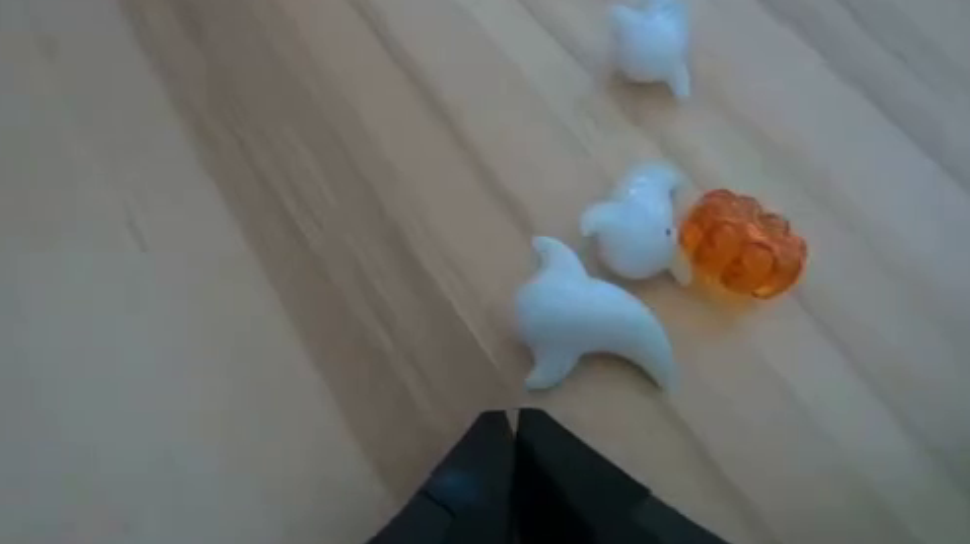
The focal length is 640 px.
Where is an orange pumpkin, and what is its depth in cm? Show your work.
Pixel: (742, 243)
Opposite edges: (686, 215), (794, 285)
Span in the image = √((794 - 686)² + (285 - 215)²) = 129 px
Physical span ≈ 2.4 cm
Depth = focal length · physical span / span in the image = 640 · 2.4 / 129 = 11.9 cm
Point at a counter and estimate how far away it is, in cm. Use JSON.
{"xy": [46, 265], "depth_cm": 12.2}
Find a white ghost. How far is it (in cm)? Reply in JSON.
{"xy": [592, 324], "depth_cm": 11.6}
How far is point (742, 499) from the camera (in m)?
0.113
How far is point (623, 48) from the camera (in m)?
0.146
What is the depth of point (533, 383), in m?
0.118
